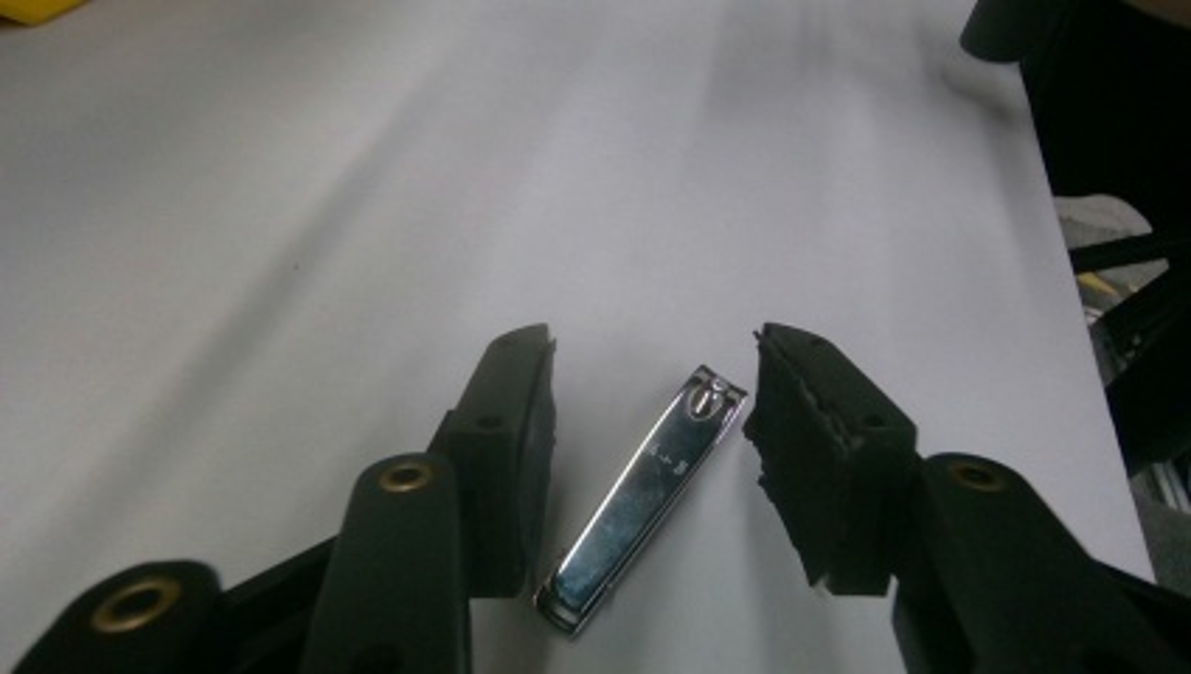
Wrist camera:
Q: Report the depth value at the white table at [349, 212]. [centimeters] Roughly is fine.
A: 15 cm
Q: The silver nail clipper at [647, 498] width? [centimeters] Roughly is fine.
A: 1 cm
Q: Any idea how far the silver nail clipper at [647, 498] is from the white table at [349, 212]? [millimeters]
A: 98 mm
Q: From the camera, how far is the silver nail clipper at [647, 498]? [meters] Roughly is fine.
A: 0.11 m
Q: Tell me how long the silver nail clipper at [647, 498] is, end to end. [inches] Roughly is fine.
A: 2 in
